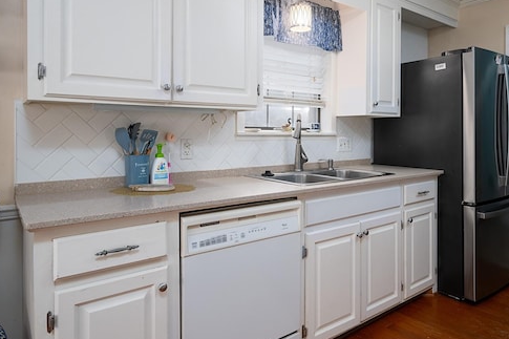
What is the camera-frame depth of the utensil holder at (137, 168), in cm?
181.6
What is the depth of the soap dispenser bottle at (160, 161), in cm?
184.8
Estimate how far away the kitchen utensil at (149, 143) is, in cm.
188.6
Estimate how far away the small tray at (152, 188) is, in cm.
172.9
